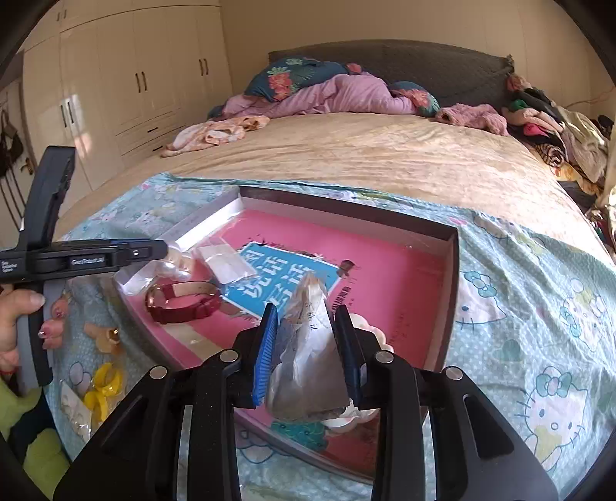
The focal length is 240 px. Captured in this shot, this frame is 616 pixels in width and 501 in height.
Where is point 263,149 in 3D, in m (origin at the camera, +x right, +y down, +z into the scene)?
(-0.128, -0.307, 0.647)

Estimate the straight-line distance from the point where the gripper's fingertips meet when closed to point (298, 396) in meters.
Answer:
0.05

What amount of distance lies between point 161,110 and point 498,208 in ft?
8.45

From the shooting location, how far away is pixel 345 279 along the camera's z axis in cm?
21.5

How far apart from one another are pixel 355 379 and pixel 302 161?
497mm

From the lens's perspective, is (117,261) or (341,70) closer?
(117,261)

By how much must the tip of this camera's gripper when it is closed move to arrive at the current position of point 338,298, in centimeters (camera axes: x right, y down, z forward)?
(2.6, 0.2, 6.7)

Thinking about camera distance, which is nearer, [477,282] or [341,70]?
[477,282]

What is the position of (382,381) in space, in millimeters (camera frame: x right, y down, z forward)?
(26, 44, 69)

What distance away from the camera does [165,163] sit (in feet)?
2.58

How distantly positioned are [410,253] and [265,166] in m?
0.39

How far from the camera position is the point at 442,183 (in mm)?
377

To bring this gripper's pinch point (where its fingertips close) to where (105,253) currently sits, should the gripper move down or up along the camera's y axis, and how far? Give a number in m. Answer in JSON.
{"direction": "up", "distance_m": 0.036}

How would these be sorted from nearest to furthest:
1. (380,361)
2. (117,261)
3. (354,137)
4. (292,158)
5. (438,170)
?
(380,361)
(117,261)
(438,170)
(292,158)
(354,137)

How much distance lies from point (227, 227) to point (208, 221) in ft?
0.09

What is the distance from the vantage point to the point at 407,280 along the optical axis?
0.675 ft

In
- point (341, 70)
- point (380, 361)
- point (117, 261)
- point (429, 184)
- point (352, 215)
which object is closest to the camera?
point (380, 361)

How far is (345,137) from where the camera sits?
67.1cm

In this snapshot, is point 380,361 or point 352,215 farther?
point 352,215

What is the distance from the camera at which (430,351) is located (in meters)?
0.14

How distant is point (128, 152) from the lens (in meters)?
1.55

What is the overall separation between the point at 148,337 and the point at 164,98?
2.52 metres

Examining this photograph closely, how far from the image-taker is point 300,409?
88 millimetres

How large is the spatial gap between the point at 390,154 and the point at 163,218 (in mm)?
508

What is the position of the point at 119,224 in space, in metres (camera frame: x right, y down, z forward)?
(-0.390, -0.058, 0.378)

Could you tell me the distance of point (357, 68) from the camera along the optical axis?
1.30m

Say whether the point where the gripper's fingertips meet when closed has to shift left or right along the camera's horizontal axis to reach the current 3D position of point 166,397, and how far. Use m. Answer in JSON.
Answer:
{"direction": "left", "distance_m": 0.044}
